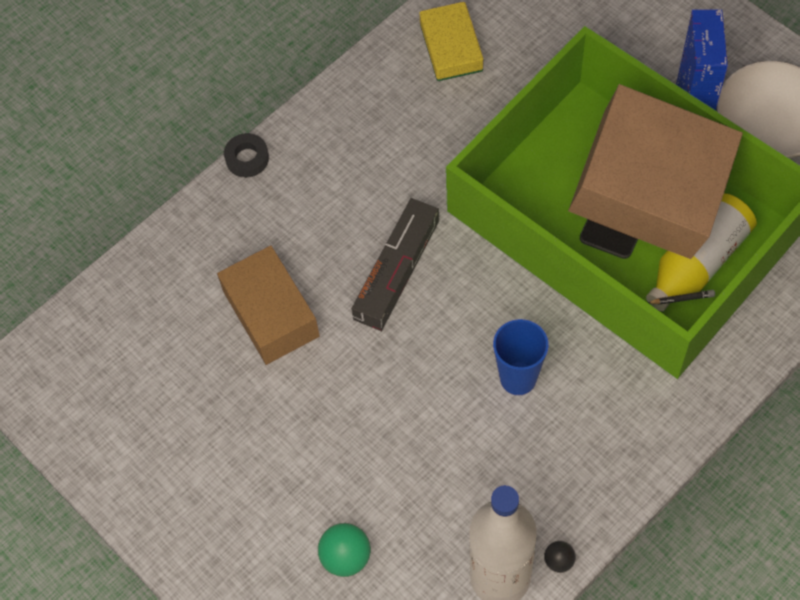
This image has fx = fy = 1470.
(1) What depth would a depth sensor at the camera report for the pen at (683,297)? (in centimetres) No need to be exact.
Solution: Roughly 194 cm from the viewpoint.
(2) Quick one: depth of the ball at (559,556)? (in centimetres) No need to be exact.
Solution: Looks like 181 cm.
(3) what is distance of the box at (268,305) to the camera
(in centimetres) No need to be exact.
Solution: 195 cm from the camera.
